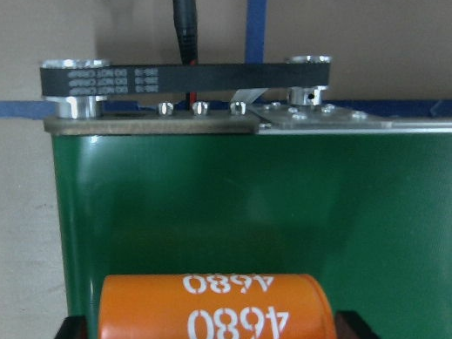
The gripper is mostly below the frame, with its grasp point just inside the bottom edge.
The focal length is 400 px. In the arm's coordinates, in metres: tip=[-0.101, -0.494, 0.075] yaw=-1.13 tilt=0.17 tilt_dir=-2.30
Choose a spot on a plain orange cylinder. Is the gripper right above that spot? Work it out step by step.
Plain orange cylinder: at (214, 328)
Spot straight below the gripper: (207, 322)
Error right in the image ≈ 0.000 m
Error up in the image ≈ 0.013 m
Image right, in the arm's axes = (cos(yaw), sin(yaw)) = (cos(-1.13), sin(-1.13)) = (0.427, -0.904)
Image up, in the arm's axes = (-sin(yaw), cos(yaw)) = (0.904, 0.427)
Move = error right × image right + error up × image up = 0.000 × (0.427, -0.904) + 0.013 × (0.904, 0.427) = (0.012, 0.006) m
Target = tip + move = (-0.101, -0.494) + (0.012, 0.006) = (-0.089, -0.488) m
Length of the move = √(0.012² + 0.006²) = 0.013 m
Lined up (within 0.02 m)? 0.013 < 0.02, so yes
